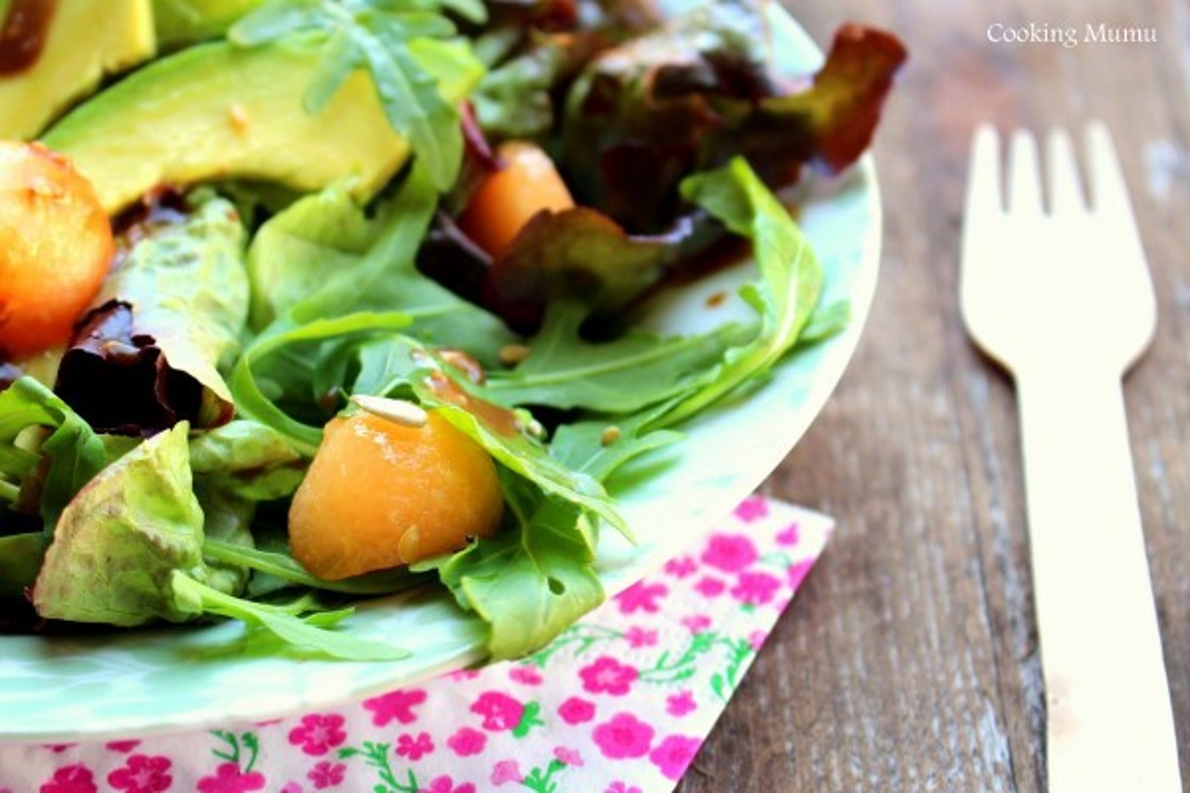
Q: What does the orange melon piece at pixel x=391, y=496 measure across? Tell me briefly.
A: 29 mm
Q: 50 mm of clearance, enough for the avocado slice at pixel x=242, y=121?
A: Yes.
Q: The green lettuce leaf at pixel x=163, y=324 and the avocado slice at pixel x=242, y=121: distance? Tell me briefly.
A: It comes to 51 mm.
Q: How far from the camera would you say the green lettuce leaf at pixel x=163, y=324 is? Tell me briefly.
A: Estimated at 311 mm.
